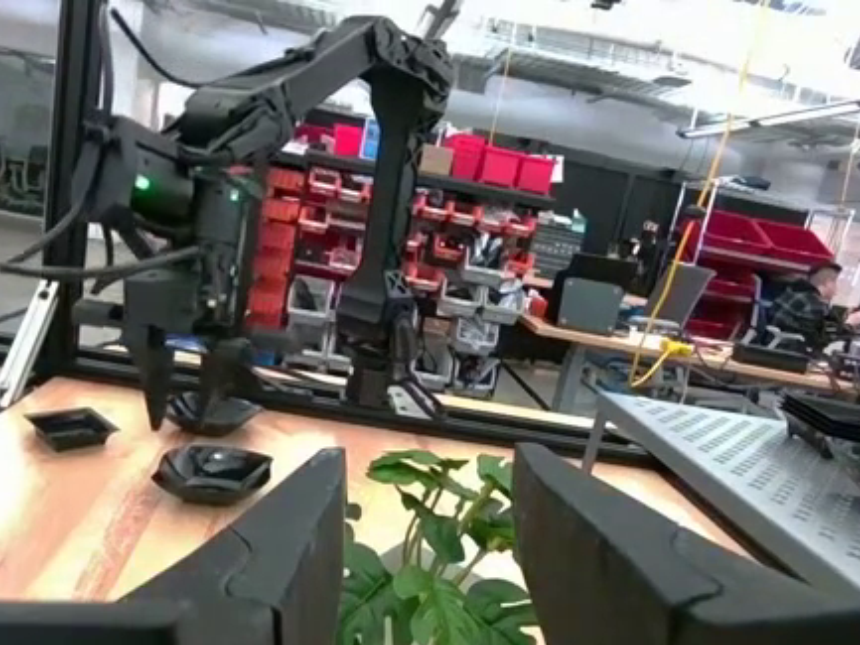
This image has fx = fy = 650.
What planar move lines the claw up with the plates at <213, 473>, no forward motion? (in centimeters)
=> 12.9 left; 20.9 down
